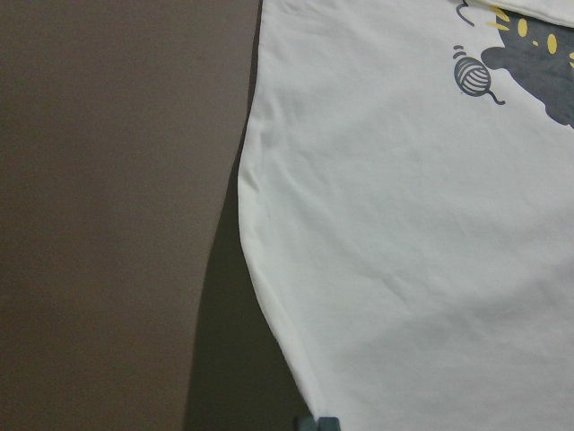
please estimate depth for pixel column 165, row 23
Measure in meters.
Close to 0.247m.
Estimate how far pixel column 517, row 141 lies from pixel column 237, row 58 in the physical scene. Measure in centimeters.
Around 20.8cm.
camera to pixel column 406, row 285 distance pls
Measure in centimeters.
Its depth is about 25.1cm.
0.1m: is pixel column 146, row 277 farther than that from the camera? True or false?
True
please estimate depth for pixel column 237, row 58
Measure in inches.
I'd say 10.0in.
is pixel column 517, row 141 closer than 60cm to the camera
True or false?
True
